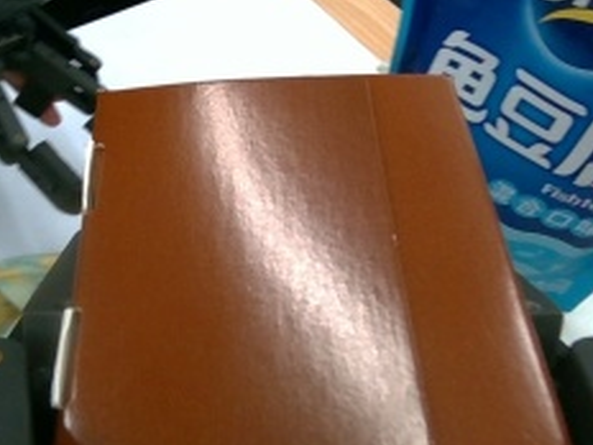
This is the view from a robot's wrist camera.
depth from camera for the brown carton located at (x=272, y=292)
Approximately 7.5 centimeters

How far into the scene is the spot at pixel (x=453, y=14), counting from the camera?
Approximately 28.9 centimeters

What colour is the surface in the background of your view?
Mostly white

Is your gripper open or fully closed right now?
It isn't fully closed; its dark fingers are apart on either side of the object in front of the camera.

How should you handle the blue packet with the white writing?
Grip it gently but securely, since it looks like a soft bag that could crumple or slip.

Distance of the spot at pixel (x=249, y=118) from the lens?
Approximately 9.2 centimeters

